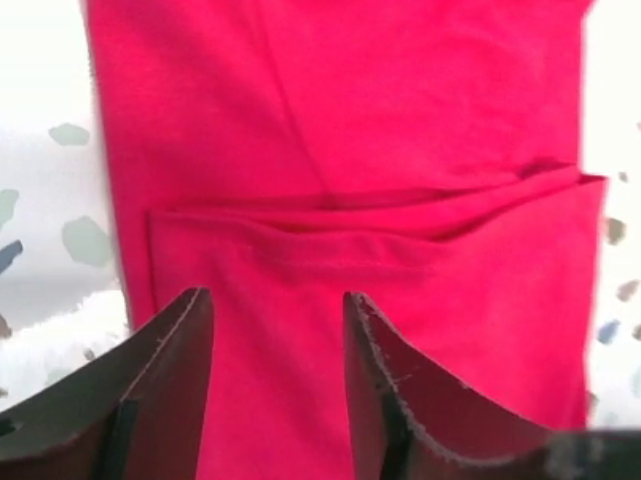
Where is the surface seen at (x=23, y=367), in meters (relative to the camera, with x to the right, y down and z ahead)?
(-0.094, 0.040, 0.198)

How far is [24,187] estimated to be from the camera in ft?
0.62

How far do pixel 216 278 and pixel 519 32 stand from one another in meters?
0.17

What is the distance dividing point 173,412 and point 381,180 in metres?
0.16

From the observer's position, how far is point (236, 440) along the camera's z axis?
9.14 inches

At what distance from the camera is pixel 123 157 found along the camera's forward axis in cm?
19.9

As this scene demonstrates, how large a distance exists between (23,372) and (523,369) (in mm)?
219

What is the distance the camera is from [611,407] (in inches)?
14.14

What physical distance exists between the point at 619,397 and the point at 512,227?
0.15m

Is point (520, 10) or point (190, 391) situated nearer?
point (190, 391)

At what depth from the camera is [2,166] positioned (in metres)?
0.18

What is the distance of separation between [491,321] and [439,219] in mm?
63

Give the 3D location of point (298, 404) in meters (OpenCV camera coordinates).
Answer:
(-0.008, 0.062, 0.238)

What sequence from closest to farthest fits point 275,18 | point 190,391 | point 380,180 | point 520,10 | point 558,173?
point 190,391 → point 275,18 → point 380,180 → point 520,10 → point 558,173

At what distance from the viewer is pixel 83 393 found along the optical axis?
0.09 metres

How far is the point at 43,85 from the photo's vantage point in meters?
0.18

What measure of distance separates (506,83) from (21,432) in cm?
24.7

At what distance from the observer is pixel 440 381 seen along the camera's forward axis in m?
0.09

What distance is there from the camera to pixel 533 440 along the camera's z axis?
2.57 inches

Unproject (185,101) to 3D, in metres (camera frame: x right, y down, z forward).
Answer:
(-0.045, -0.046, 0.203)

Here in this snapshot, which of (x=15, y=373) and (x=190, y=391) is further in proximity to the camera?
(x=15, y=373)

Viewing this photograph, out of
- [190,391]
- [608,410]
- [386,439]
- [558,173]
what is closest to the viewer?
[386,439]
